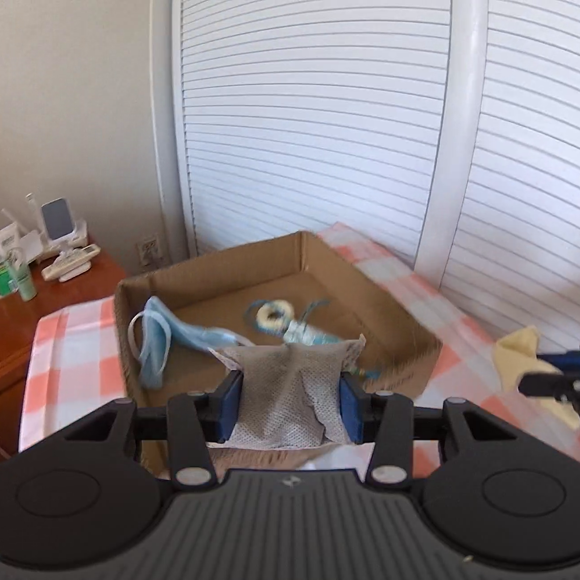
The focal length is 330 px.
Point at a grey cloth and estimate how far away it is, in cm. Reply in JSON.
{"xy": [291, 383], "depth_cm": 12.8}
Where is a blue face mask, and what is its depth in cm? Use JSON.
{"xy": [162, 329], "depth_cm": 30.7}
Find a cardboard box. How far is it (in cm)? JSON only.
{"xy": [211, 288], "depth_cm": 41.4}
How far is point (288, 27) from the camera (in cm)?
47.5
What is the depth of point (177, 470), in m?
0.060
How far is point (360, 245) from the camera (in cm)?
55.4
